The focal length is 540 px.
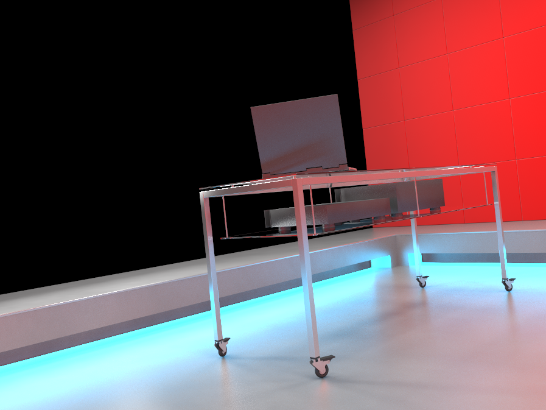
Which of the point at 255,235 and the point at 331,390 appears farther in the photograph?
the point at 255,235

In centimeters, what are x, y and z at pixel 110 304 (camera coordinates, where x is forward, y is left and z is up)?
(262, 78, -48)

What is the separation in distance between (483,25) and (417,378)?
12.0 ft

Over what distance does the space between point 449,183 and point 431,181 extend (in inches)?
88.3

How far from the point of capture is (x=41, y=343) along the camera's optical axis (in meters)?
2.58

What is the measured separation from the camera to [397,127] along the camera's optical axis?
5.12 metres

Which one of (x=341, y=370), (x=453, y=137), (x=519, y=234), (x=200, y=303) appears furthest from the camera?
(x=453, y=137)

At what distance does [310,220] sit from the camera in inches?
86.1

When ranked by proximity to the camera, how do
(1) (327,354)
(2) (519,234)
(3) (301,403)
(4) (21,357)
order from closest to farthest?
1. (3) (301,403)
2. (1) (327,354)
3. (4) (21,357)
4. (2) (519,234)

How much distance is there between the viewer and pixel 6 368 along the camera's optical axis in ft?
7.89

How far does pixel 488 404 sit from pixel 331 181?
0.86 meters

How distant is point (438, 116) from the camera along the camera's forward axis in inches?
189

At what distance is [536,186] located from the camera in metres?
4.24

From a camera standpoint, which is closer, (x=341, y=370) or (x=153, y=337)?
(x=341, y=370)

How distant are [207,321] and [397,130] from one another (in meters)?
3.01

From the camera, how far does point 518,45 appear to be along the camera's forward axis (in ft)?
14.0

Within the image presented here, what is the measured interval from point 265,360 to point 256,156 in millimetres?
2522

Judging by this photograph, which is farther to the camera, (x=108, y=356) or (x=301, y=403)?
(x=108, y=356)

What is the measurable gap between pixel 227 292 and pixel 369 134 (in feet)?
9.32

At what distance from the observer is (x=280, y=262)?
3409 mm

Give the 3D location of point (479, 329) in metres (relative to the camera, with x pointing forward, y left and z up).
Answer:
(2.19, -0.84, -0.51)

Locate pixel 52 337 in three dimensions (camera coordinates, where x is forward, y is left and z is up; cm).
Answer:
(242, 97, -59)

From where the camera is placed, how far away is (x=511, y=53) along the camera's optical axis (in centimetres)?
430
